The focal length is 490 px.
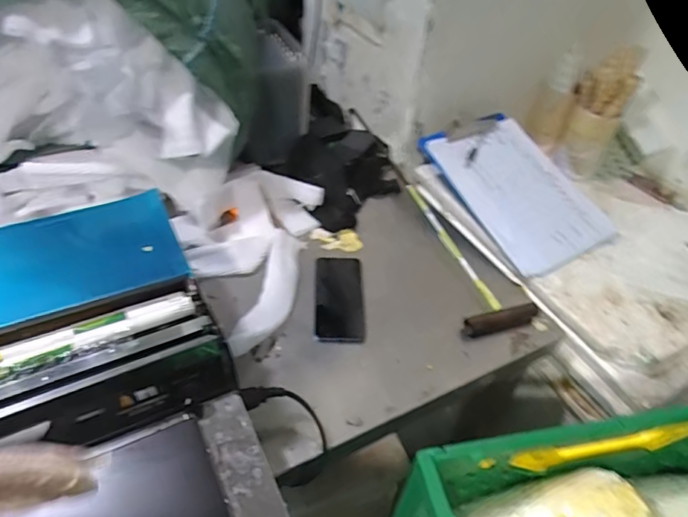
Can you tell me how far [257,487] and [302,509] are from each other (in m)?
0.356

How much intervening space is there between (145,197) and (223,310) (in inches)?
7.91

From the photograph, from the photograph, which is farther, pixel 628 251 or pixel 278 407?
pixel 628 251

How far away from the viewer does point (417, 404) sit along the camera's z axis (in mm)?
634

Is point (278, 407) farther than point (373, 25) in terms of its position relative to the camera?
No

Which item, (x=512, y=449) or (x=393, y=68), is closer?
(x=512, y=449)

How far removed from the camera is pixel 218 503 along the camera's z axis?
447 mm

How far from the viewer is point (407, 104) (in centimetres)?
95.2

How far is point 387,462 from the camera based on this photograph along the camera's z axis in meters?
0.781

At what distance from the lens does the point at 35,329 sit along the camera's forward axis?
0.476 m

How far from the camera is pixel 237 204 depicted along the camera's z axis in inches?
33.47

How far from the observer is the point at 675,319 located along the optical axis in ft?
2.446

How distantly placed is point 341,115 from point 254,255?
516mm

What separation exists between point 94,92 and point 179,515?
0.562m

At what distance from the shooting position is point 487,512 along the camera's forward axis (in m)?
0.475

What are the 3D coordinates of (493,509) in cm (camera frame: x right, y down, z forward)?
(14.4, 24.1, 47.5)

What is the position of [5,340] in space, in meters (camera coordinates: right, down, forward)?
(-0.320, 0.078, 0.465)

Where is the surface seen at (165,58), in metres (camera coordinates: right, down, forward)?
(-0.247, -0.277, 0.686)

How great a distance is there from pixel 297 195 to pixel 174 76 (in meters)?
0.272

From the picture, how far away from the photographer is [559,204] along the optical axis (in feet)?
2.921

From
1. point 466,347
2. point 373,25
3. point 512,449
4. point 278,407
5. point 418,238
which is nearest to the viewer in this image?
point 512,449

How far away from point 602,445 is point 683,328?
36.4 centimetres

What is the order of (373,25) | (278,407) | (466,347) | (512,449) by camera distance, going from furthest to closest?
(373,25)
(466,347)
(278,407)
(512,449)
